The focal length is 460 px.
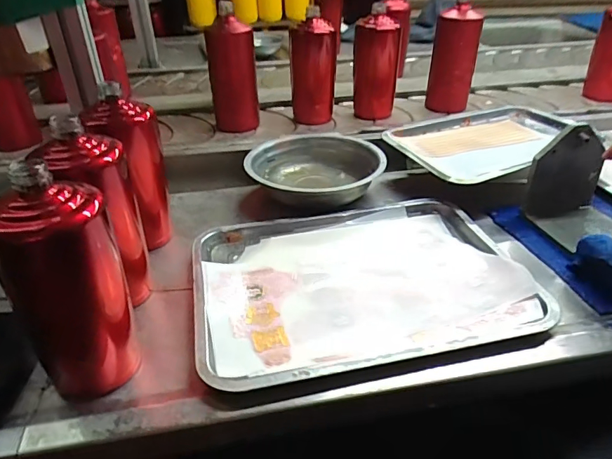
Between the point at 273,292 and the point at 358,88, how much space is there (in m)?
0.61

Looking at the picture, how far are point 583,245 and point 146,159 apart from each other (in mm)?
514

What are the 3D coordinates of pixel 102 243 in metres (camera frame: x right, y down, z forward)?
(-0.160, 0.011, 0.361)

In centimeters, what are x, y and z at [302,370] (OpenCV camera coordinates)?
(-0.3, 11.8, 38.3)

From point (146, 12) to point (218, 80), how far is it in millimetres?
517

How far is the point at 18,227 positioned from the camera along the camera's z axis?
30.9cm

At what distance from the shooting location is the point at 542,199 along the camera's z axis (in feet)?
1.99

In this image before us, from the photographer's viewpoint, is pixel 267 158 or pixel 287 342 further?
pixel 267 158

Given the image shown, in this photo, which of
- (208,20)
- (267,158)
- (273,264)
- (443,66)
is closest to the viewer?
(273,264)

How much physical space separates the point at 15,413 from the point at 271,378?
22.4 cm

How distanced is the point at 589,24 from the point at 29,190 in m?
2.16

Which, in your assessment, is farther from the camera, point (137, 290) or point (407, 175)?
point (407, 175)

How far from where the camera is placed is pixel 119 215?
1.556ft

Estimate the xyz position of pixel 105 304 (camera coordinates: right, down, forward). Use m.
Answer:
(-0.169, 0.063, 0.386)

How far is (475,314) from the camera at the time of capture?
45.1 centimetres

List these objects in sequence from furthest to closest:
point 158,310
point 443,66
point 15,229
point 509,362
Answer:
point 443,66, point 158,310, point 509,362, point 15,229

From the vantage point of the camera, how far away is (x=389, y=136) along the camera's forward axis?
2.334 ft

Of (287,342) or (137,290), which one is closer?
(287,342)

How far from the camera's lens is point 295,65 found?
34.14 inches

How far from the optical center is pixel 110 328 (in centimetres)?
39.7

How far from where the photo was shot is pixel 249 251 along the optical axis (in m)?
0.56

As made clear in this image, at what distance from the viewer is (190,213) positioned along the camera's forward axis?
67.8 centimetres

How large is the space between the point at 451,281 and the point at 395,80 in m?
0.62
